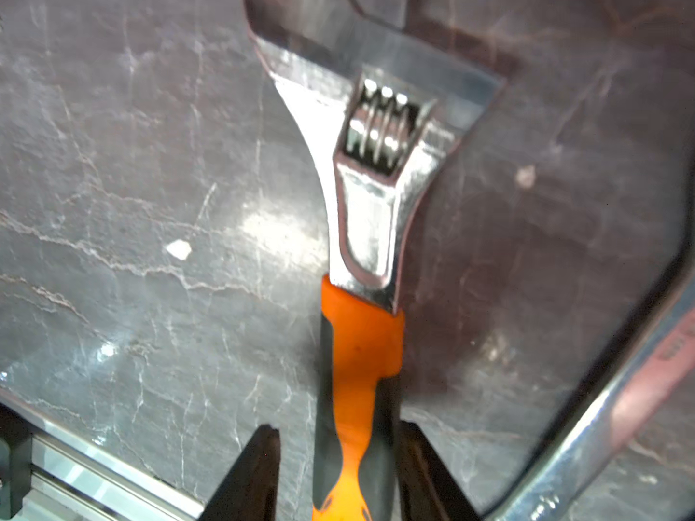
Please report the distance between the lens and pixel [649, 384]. about 90 millimetres
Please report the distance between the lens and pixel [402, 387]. about 105 millimetres
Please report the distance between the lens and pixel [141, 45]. about 85 millimetres
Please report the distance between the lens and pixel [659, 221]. about 78 millimetres
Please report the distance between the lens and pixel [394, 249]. about 81 millimetres
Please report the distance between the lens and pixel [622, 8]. about 67 millimetres
